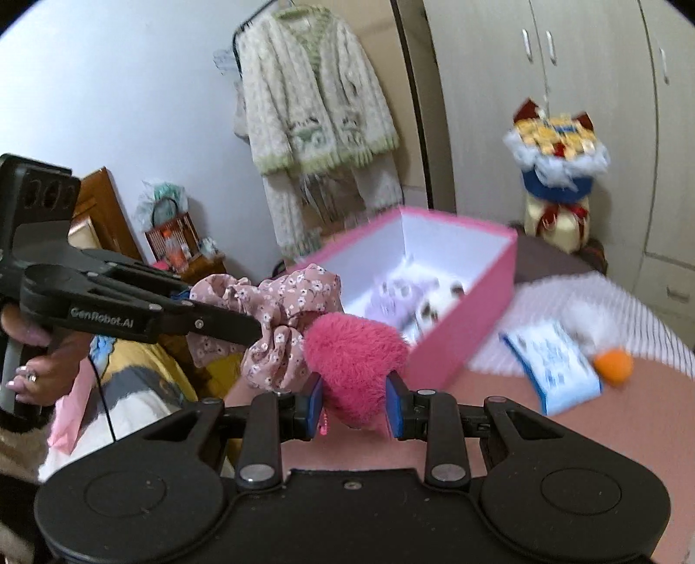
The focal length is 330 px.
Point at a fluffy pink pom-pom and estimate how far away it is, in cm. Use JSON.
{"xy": [354, 360], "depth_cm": 13.7}
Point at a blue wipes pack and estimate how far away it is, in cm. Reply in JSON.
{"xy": [552, 360], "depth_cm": 31.1}
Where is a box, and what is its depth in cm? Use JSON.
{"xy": [461, 313], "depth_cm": 30.2}
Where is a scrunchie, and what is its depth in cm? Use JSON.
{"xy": [278, 313], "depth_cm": 18.7}
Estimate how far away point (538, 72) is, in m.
0.621
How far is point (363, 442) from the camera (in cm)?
31.0
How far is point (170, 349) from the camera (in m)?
1.204
